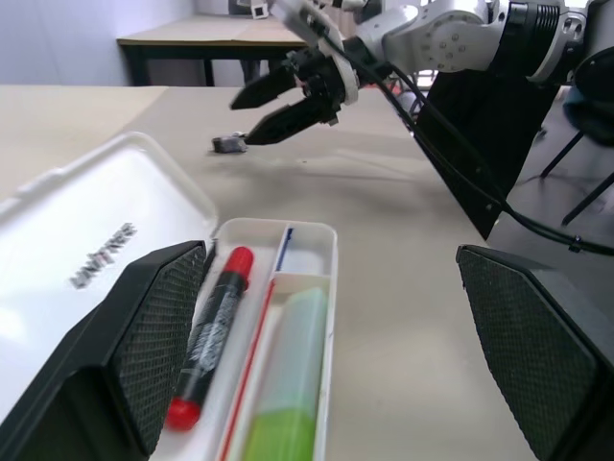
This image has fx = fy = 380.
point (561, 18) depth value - 0.299 metres.
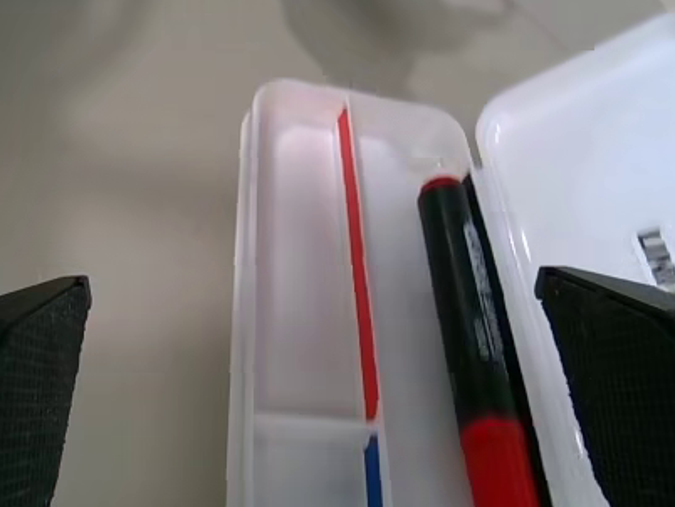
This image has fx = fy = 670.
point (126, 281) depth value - 0.212 metres.
